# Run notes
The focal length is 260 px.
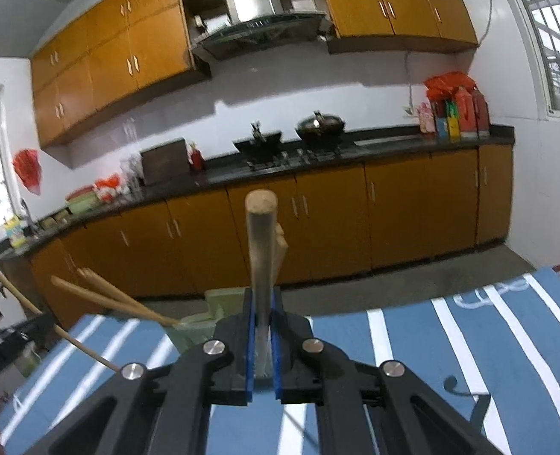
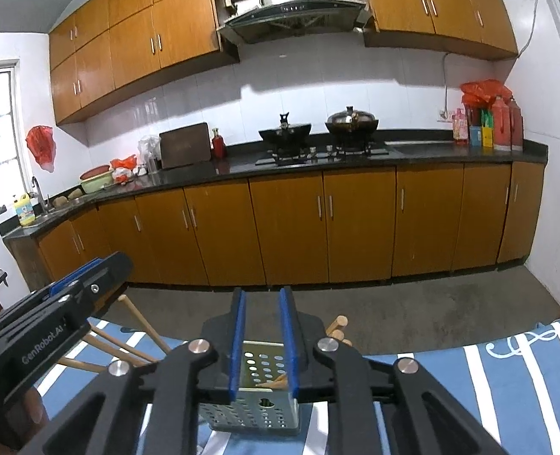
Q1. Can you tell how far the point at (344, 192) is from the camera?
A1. 1.28 m

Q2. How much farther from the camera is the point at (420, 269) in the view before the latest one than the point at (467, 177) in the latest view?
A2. 0.38 m

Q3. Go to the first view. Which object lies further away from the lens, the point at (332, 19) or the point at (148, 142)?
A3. the point at (148, 142)

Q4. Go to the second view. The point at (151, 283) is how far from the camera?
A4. 1.73 m

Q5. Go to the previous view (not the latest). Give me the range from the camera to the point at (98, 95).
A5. 1.37 m

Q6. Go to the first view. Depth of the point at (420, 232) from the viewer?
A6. 1.43 m

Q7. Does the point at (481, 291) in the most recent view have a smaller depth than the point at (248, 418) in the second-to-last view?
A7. no

